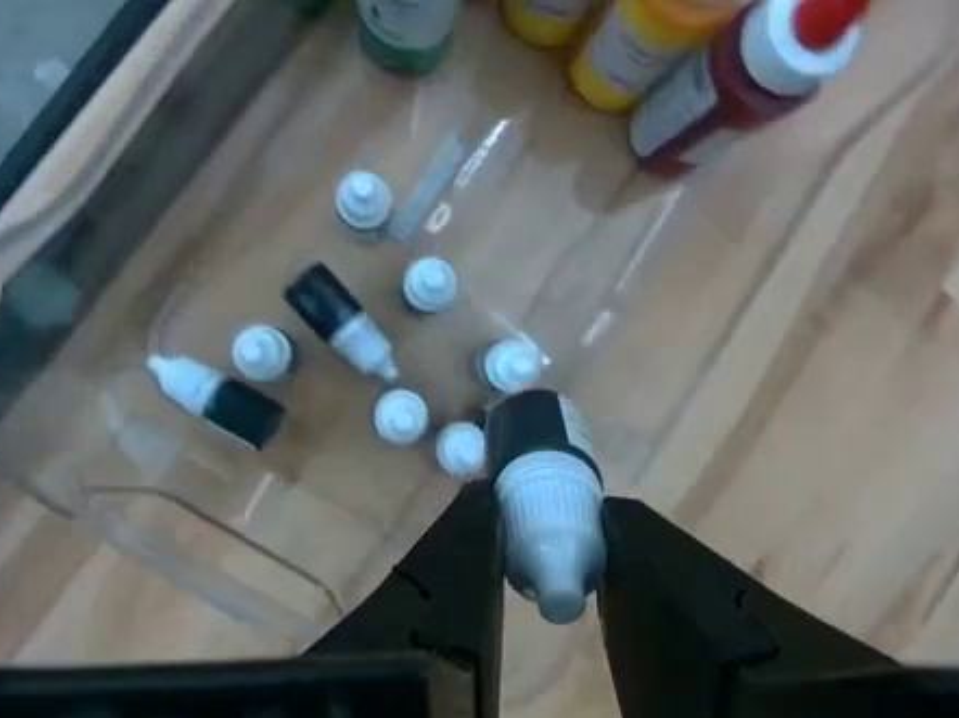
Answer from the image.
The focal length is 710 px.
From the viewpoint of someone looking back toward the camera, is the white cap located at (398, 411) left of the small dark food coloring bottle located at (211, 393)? yes
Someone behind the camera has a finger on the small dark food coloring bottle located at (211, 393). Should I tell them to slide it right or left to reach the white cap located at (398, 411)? right
